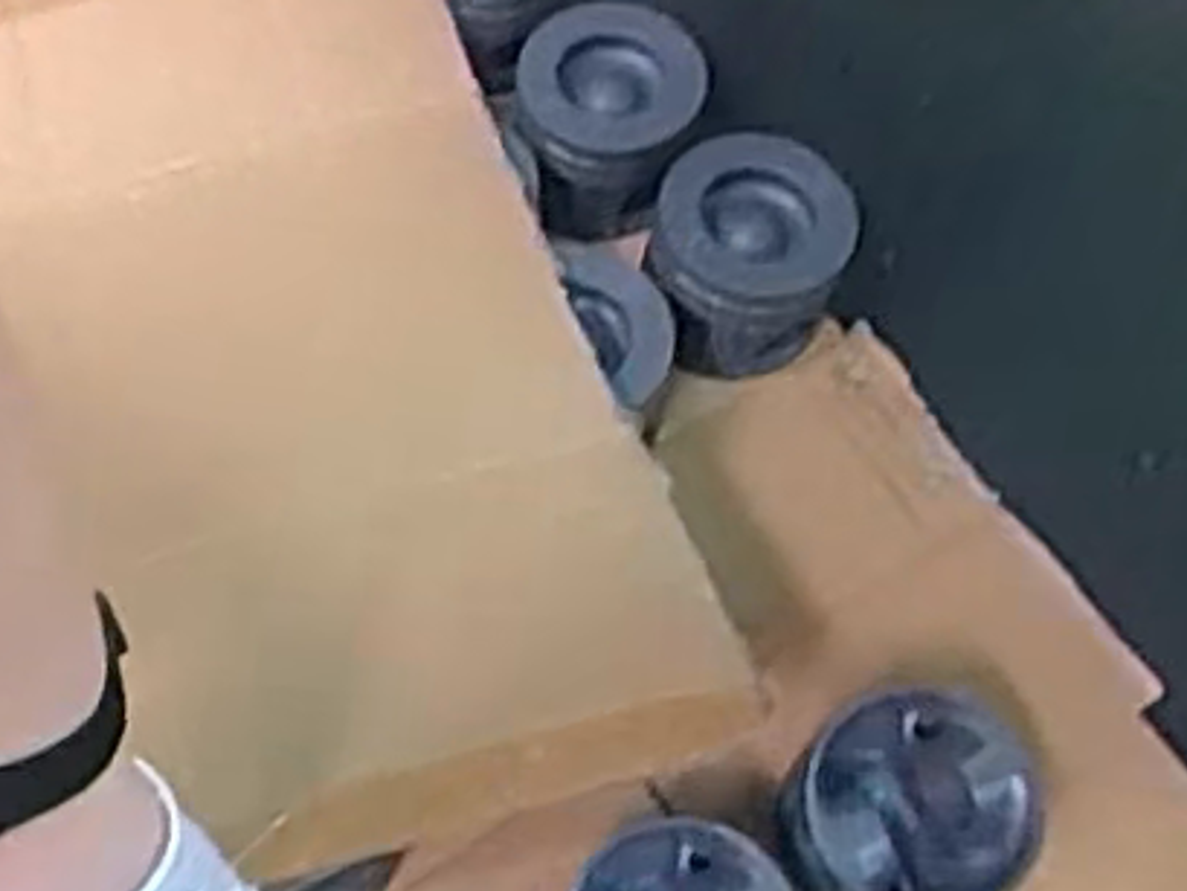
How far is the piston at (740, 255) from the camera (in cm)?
77.8
